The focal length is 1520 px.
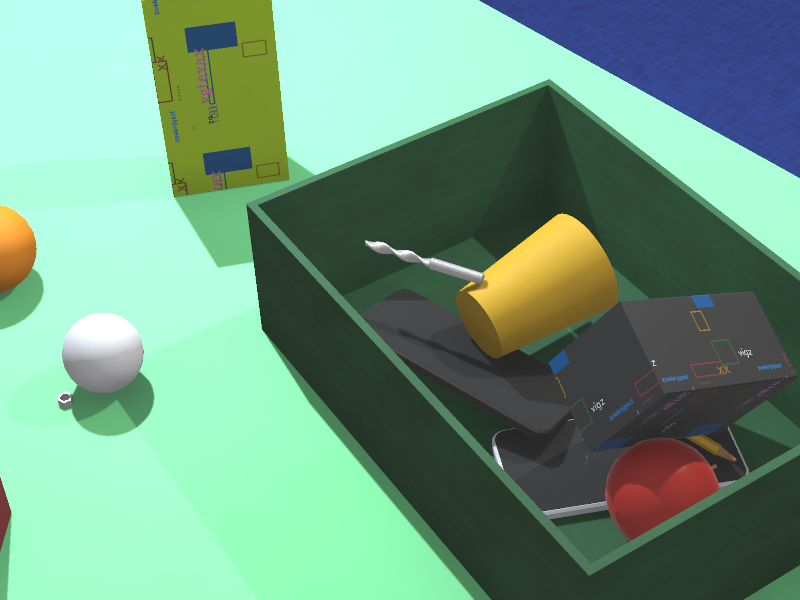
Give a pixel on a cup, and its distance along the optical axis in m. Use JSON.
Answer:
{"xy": [539, 288], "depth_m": 1.024}

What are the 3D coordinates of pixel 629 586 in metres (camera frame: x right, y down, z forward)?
(0.127, 0.158, 0.837)

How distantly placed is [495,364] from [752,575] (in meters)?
0.232

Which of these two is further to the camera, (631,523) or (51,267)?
(51,267)

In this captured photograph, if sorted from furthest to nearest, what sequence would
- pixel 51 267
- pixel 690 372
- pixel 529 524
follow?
pixel 51 267 > pixel 690 372 > pixel 529 524

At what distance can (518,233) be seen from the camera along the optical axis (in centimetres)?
119.1

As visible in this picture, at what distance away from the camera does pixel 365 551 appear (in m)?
0.969

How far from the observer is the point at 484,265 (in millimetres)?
1164

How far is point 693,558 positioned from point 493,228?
1.320 feet

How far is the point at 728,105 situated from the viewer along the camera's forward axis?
2739 millimetres

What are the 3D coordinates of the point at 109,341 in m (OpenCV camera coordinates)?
(-0.200, 0.029, 1.044)

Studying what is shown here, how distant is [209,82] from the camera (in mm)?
1174

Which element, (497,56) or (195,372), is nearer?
(195,372)

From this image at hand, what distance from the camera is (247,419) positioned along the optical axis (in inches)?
41.61

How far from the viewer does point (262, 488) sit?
1010 millimetres

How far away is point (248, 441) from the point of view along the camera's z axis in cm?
104.2

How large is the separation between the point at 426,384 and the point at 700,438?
0.195 m

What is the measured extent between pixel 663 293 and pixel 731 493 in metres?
0.293

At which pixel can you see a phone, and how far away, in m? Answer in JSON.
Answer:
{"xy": [468, 366], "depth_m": 1.040}
